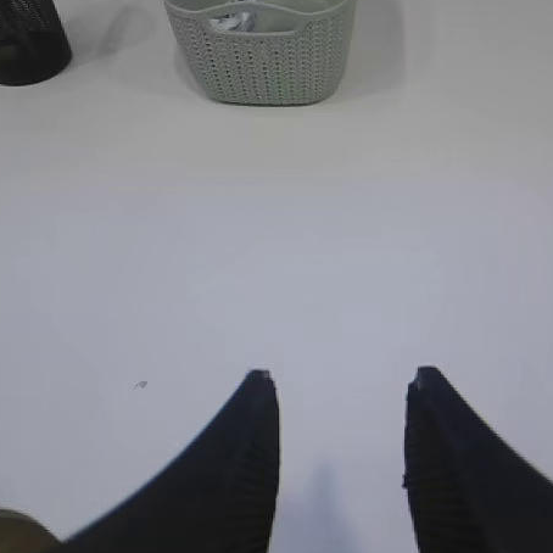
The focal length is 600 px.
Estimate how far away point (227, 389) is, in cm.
36.2
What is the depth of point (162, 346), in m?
0.379
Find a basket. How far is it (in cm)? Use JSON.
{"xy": [260, 54], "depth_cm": 47.3}
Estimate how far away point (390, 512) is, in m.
0.318
